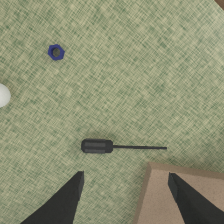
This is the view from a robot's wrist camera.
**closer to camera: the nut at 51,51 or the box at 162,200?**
the nut

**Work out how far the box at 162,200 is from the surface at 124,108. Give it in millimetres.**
135 millimeters

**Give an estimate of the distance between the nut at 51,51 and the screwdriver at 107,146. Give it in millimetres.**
132 millimeters

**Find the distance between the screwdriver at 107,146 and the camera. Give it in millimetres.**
208 millimeters

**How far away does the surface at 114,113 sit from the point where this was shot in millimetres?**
216 millimeters

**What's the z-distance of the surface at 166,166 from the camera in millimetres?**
229 millimeters

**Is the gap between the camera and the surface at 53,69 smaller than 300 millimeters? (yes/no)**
yes

